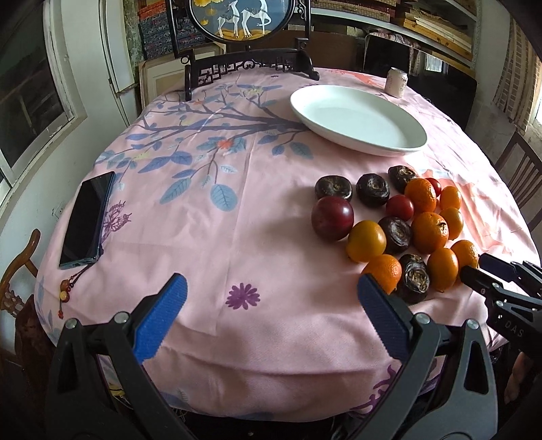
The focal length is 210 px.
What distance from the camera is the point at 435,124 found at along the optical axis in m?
0.369

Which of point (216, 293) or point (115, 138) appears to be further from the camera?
point (115, 138)

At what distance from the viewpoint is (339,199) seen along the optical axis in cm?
17.7

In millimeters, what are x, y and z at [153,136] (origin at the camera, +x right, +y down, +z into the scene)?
(-226, -149, 334)

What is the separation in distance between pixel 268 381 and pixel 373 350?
0.074 m

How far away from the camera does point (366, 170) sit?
256 millimetres

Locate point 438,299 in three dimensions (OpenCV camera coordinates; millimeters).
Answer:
(149, 76, 129)

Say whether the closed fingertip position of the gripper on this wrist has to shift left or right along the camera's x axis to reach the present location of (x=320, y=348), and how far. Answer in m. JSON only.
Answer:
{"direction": "right", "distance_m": 0.033}

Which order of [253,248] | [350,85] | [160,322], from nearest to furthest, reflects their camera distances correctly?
[160,322], [253,248], [350,85]

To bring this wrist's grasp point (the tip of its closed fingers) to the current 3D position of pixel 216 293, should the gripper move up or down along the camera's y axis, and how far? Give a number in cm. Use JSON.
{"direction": "down", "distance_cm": 3.0}

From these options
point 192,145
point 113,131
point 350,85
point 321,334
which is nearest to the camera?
point 321,334

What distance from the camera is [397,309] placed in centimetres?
6.9

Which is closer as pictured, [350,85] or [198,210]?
[198,210]

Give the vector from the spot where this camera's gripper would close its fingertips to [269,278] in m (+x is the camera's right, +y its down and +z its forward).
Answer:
(-0.001, 0.018, 0.037)

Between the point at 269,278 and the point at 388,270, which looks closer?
the point at 388,270

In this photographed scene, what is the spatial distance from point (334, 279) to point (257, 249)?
0.241ft

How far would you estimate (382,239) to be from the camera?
158 millimetres

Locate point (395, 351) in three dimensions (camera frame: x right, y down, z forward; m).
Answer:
(0.050, 0.055, 0.059)

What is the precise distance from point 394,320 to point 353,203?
167 mm

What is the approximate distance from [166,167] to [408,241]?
0.313 m

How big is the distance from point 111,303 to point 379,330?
21.5 centimetres

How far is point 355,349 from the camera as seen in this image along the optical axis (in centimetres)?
11.1

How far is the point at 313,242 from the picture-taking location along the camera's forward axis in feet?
0.619

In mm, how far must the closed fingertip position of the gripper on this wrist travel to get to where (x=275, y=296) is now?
40

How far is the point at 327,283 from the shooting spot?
16.2cm

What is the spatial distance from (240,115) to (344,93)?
23.6cm

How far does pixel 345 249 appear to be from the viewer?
0.183 meters
